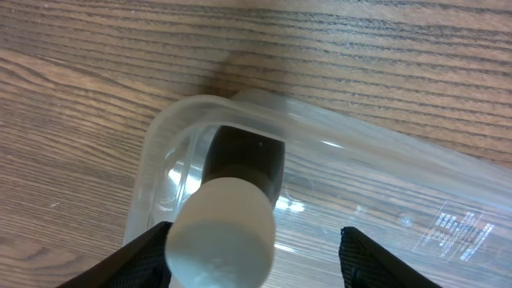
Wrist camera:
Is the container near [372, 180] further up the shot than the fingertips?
Yes.
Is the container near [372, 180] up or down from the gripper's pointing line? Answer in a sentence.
In the gripper frame, the vertical direction toward the container near [372, 180] is down.
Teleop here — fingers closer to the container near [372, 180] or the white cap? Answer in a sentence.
Among the container and the white cap, the end effector's fingertips are closer to the white cap.
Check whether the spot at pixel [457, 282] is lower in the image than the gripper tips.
Yes.
